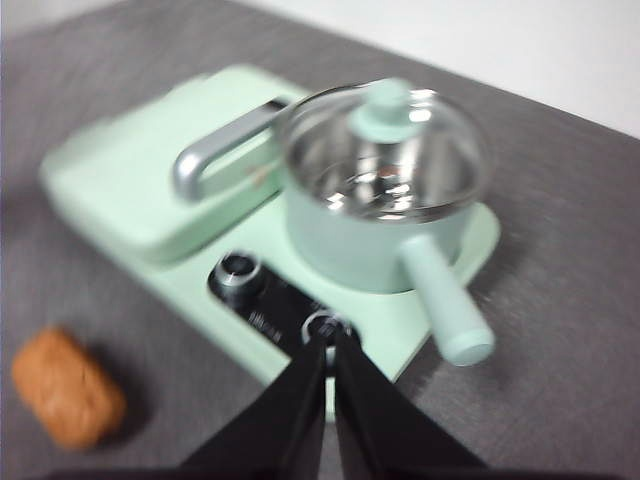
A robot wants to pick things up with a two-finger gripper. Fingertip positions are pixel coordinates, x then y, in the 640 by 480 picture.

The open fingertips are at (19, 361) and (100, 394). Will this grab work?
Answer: No

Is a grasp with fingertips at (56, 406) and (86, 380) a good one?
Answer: No

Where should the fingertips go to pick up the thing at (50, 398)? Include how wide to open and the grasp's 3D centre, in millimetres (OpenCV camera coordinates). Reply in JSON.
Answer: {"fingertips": [[25, 430], [116, 361]], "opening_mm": 70, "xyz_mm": [-183, 112, 326]}

